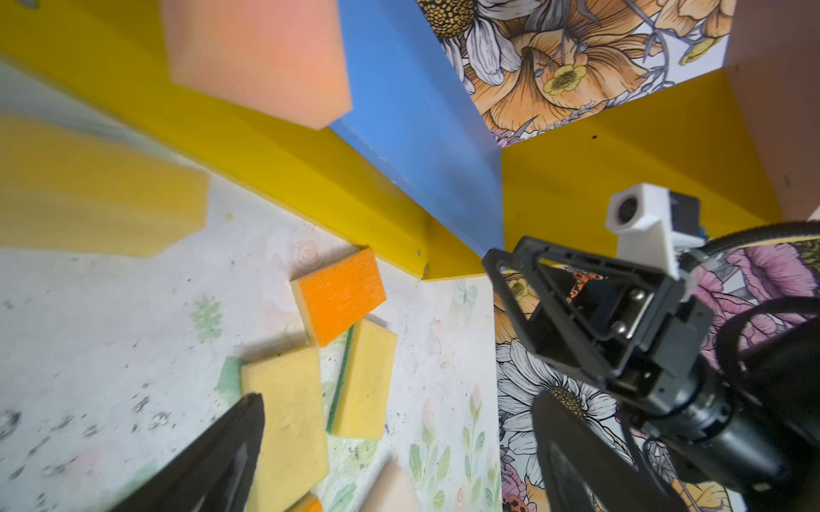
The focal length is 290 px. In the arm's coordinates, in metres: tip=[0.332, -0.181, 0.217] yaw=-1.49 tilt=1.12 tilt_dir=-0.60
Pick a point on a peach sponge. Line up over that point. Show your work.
Peach sponge: pixel (257, 58)
Going straight down, the gripper lands at: (176, 376)
Error right in the picture ≈ -0.046 m (measured parallel to the ground, though from here the point appears right of the landing spot)
Error up in the picture ≈ 0.121 m
Picture right, in the arm's axes = (cos(yaw), sin(yaw)) = (cos(-1.49), sin(-1.49)) = (0.081, -0.997)
Picture up, in the arm's axes = (-sin(yaw), cos(yaw)) = (0.997, 0.081)
Move = error right * picture right + error up * picture up = -0.046 * (0.081, -0.997) + 0.121 * (0.997, 0.081) = (0.117, 0.056) m
Target = tip + move = (0.332, -0.181) + (0.117, 0.056) = (0.449, -0.125) m
Length of the move = sqrt(0.117^2 + 0.056^2) = 0.130 m
Lined up already (within 0.02 m)? 0.130 >= 0.02, so no
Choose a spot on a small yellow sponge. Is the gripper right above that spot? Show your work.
Small yellow sponge: pixel (89, 195)
Going straight down, the gripper lands at: (176, 376)
Error right in the picture ≈ -0.075 m
Error up in the picture ≈ 0.073 m
Picture right, in the arm's axes = (cos(yaw), sin(yaw)) = (cos(-1.49), sin(-1.49)) = (0.081, -0.997)
Picture up, in the arm's axes = (-sin(yaw), cos(yaw)) = (0.997, 0.081)
Move = error right * picture right + error up * picture up = -0.075 * (0.081, -0.997) + 0.073 * (0.997, 0.081) = (0.067, 0.081) m
Target = tip + move = (0.332, -0.181) + (0.067, 0.081) = (0.399, -0.100) m
Length of the move = sqrt(0.067^2 + 0.081^2) = 0.105 m
Lined up (within 0.02 m)? 0.105 >= 0.02, so no
